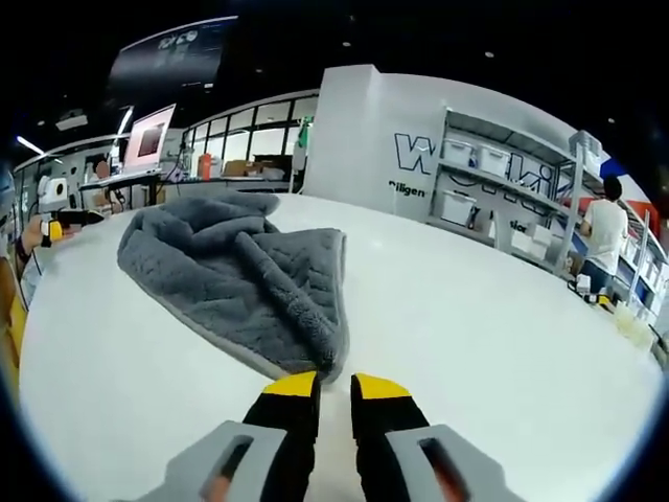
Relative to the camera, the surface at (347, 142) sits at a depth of 249.4 centimetres.
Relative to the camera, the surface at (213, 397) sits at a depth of 10.0 centimetres.
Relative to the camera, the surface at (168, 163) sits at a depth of 280.3 centimetres.
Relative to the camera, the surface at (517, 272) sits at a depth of 49.1 centimetres.
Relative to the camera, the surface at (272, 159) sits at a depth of 325.7 centimetres.
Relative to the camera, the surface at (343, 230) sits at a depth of 52.7 centimetres.
